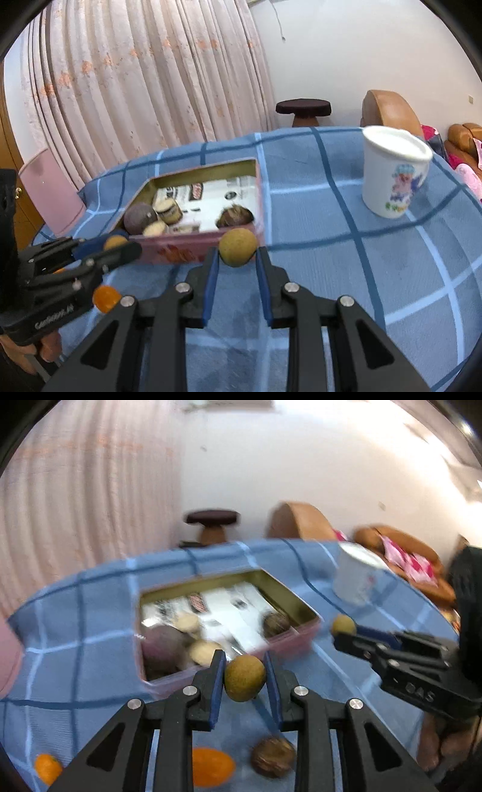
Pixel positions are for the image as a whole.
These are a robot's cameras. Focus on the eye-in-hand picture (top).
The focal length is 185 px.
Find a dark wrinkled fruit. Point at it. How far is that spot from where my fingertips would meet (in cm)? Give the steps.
Where the fingertips would meet: at (237, 257), depth ~ 12.9 cm
Dark wrinkled fruit: at (235, 217), depth ~ 20.6 cm
Forward = object depth - fingertip depth = 20.6 - 12.9 = 7.7 cm
Right of the fingertips ~ 0.0 cm
Down from the fingertips ~ -2.4 cm
Distance = sqrt(forward**2 + right**2 + down**2) = sqrt(7.7**2 + 0.0**2 + (-2.4)**2) = 8.1 cm
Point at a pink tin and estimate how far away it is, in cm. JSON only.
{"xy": [193, 244], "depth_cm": 18.0}
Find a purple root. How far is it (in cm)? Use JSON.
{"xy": [140, 217], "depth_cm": 22.9}
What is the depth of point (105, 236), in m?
0.141
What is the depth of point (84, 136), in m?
0.735
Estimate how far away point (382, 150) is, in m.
0.142
